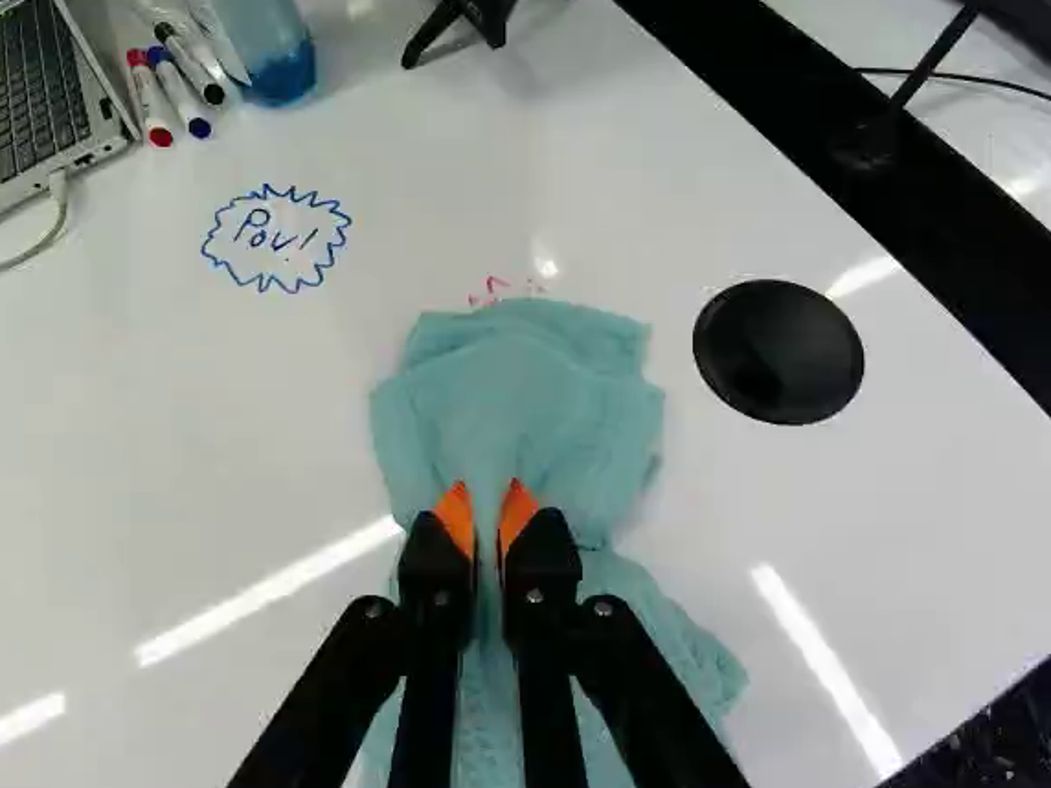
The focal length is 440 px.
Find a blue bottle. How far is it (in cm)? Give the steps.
Pixel: (271, 37)
Endpoints: (231, 38), (296, 9)
Span in the image = √((296 - 231)² + (38 - 9)²) = 71 px
Real span ≈ 5.2 cm
Depth = focal length × real span / span in the image = 440 × 5.2 / 71 = 32.2 cm
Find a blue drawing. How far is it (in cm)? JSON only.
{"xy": [274, 237], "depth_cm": 30.9}
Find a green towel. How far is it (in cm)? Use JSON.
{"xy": [528, 390], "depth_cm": 21.7}
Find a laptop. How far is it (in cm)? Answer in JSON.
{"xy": [13, 100], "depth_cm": 37.0}
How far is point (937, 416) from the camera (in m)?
0.227
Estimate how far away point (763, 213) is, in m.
0.274
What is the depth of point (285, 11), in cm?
30.5
